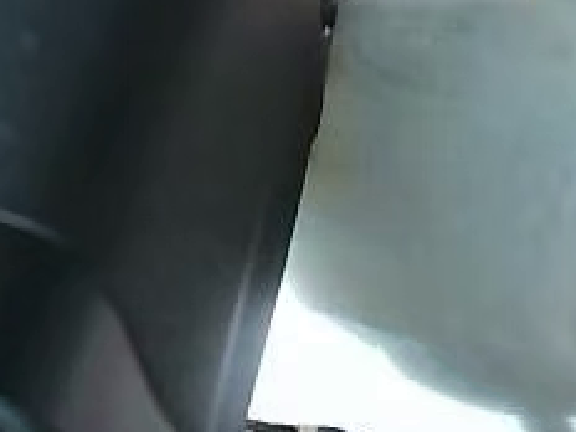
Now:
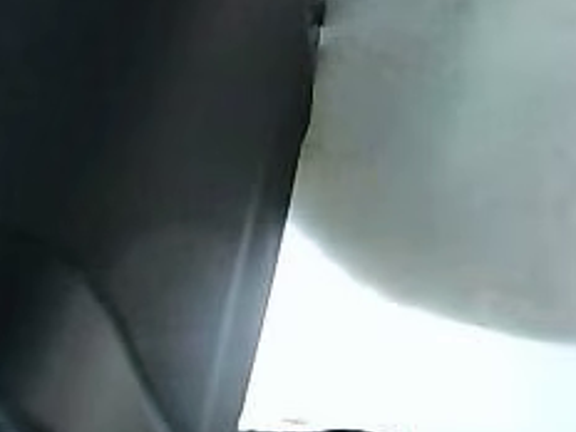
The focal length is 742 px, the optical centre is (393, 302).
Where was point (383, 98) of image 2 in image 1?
moved
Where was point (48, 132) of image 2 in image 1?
on the gripper
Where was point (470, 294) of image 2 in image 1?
moved
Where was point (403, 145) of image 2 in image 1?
moved
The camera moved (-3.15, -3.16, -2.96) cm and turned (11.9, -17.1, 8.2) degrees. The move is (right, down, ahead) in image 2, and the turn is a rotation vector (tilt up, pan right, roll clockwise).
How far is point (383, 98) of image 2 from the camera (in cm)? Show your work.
Same point in image 1: it moved, so can't triangulate
Estimated depth ≈ 8.4 cm
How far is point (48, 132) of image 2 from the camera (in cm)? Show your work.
Same point in image 1: it moves with the camera, so can't triangulate
Estimated depth ≈ 4.6 cm
